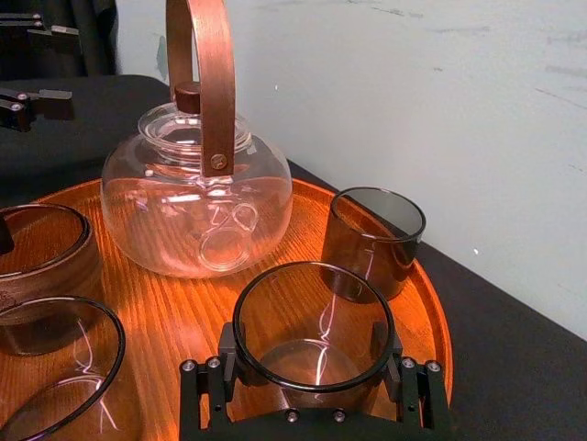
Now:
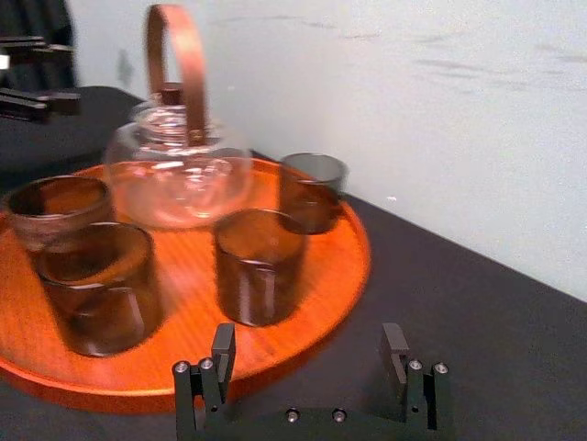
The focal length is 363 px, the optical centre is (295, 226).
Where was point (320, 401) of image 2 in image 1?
out of view
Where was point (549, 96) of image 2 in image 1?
out of view
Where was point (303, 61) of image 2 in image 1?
[371, 59]
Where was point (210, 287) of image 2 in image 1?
hidden
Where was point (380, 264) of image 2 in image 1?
[463, 360]
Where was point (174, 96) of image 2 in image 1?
[195, 102]
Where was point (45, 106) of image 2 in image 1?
[23, 107]
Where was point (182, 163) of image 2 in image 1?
[197, 197]
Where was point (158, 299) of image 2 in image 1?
[134, 420]
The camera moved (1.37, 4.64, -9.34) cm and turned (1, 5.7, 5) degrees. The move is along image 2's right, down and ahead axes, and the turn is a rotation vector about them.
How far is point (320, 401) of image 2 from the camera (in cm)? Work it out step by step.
Match in image 1: out of view, so can't triangulate
Depth by eye ≈ 21.4 cm
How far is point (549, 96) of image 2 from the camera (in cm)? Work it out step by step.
Match in image 1: out of view, so can't triangulate
Depth by eye ≈ 28.6 cm
